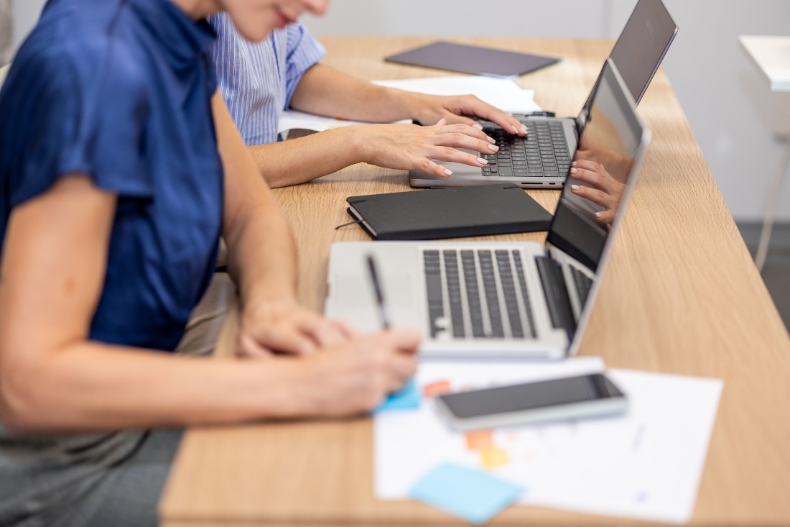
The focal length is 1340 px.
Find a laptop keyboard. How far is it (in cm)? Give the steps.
Position in the image: (477, 293)
Edge pixels: (424, 269), (532, 318)
Span in pixels = √((532 − 424)² + (318 − 269)²) = 119 px
True span ≈ 10.8 cm
Depth = focal length × true span ÷ span in pixels = 1340 × 10.8 ÷ 119 = 121.6 cm
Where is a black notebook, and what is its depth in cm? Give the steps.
Position in the image: (449, 212)
Edge pixels: (349, 213), (546, 211)
Span in pixels = √((546 − 349)² + (213 − 211)²) = 197 px
True span ≈ 20.8 cm
Depth = focal length × true span ÷ span in pixels = 1340 × 20.8 ÷ 197 = 141.5 cm
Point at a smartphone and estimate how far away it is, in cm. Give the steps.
Position in the image: (533, 402)
Edge pixels: (440, 411), (623, 394)
Span in pixels = √((623 − 440)² + (411 − 394)²) = 184 px
True span ≈ 14.8 cm
Depth = focal length × true span ÷ span in pixels = 1340 × 14.8 ÷ 184 = 107.8 cm
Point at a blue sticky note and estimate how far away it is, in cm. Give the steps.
Position in the image: (465, 492)
Edge pixels: (414, 485), (516, 498)
Span in pixels = √((516 − 414)² + (498 − 485)²) = 103 px
True span ≈ 7.7 cm
Depth = focal length × true span ÷ span in pixels = 1340 × 7.7 ÷ 103 = 100.2 cm
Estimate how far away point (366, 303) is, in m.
1.203
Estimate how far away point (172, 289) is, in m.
1.200
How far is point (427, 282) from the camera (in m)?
1.238
